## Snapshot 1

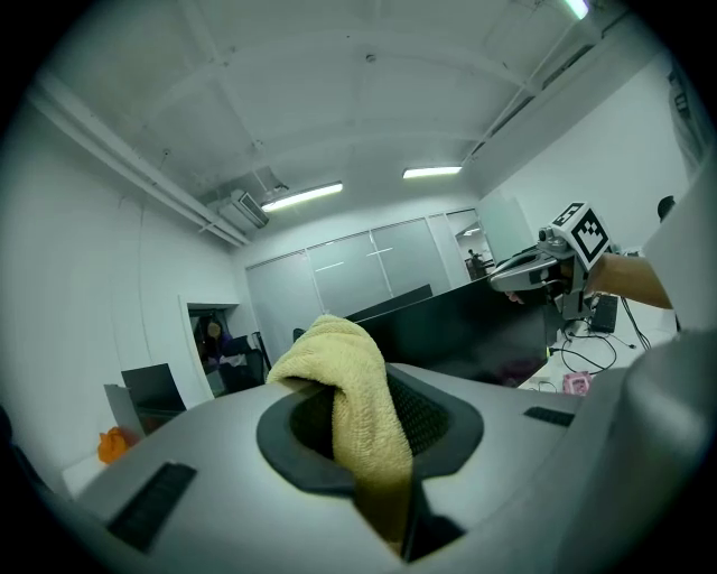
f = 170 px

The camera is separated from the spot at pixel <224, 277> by 7.7 ft.
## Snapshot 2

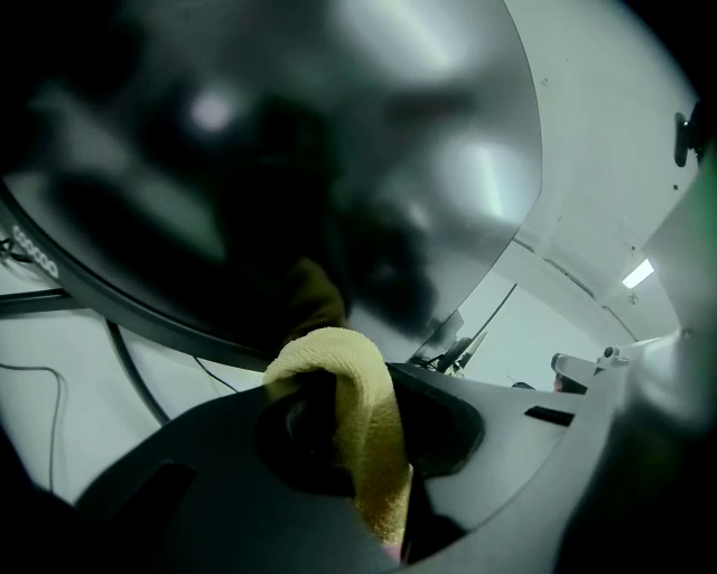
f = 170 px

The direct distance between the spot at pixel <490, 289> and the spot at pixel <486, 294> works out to 0.4 ft.
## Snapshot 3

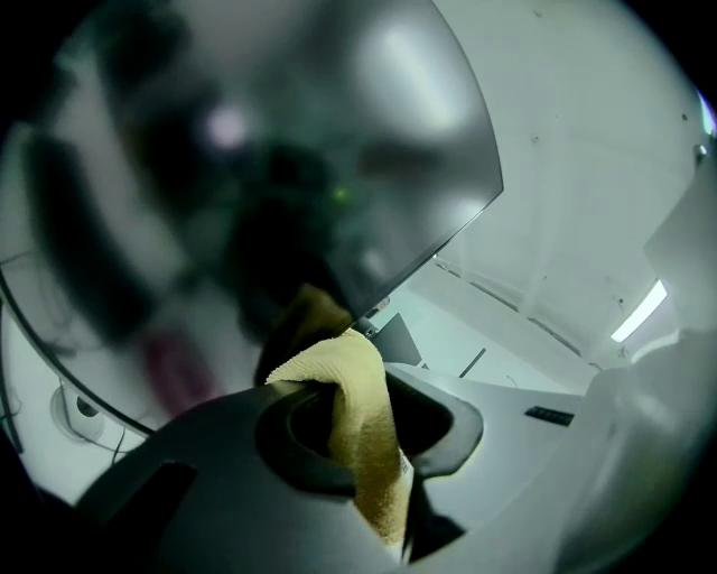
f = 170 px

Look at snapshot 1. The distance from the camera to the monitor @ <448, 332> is 1.2 ft.
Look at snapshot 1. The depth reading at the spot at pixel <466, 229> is 10.4 ft.
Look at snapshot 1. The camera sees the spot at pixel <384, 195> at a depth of 10.0 ft.
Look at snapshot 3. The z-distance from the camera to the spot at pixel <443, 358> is 8.9 ft.
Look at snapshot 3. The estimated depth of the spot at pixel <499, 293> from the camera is 9.8 ft.
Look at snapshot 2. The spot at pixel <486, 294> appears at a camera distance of 8.9 ft.
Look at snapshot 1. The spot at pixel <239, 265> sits 8.7 ft from the camera.
